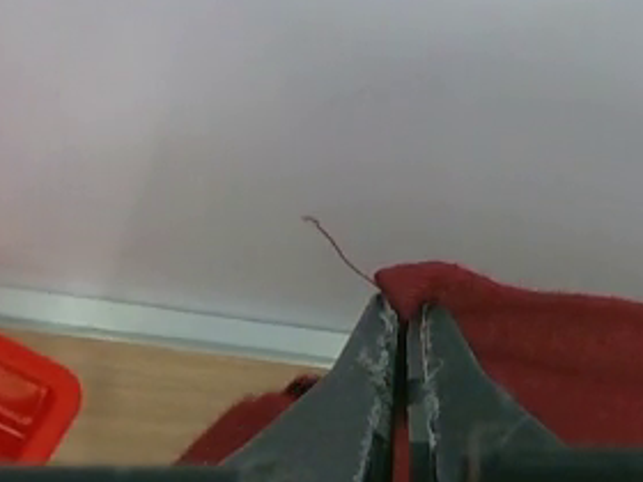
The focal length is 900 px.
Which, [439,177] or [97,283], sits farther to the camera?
[97,283]

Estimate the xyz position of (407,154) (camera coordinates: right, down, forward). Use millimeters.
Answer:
(50, -49, 510)

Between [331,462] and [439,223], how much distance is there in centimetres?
49.1

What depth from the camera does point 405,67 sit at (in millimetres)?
452

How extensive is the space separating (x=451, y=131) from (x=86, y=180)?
0.687ft

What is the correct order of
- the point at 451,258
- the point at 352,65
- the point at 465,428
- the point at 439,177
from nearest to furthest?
the point at 465,428, the point at 352,65, the point at 439,177, the point at 451,258

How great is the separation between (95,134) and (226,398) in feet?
0.71

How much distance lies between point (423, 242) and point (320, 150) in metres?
0.12

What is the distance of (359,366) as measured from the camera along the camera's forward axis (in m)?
0.12

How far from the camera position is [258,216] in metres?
0.56

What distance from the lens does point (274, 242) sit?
58.6 centimetres

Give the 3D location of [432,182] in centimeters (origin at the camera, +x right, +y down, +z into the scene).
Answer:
(6.7, -3.5, 53.3)

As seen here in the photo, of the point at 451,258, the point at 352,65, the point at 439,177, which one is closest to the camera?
the point at 352,65

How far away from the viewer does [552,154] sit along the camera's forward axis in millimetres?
509

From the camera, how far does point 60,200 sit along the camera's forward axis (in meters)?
0.55

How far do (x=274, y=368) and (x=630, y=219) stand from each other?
26.8 cm

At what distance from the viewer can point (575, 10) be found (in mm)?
417

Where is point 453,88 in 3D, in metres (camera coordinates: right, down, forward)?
(0.069, -0.079, 0.463)

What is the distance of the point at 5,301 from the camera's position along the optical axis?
0.62 meters

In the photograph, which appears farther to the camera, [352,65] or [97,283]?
[97,283]

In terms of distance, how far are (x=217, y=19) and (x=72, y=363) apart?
0.28 m

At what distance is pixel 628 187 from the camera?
53.6 cm
